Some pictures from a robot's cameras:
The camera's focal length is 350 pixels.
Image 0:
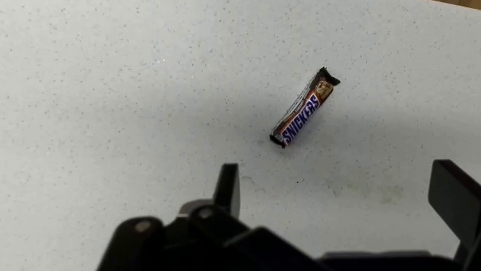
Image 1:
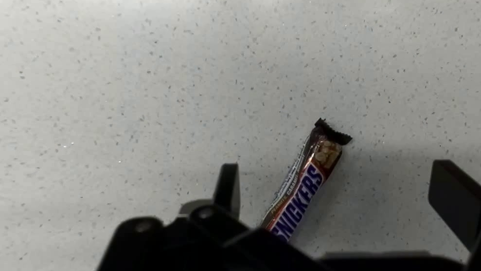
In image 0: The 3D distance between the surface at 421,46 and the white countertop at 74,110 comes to 0.483 m.
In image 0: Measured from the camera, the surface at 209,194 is 0.545 m away.
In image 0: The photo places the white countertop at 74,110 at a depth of 0.489 m.
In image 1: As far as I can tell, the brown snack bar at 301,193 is 0.294 m from the camera.
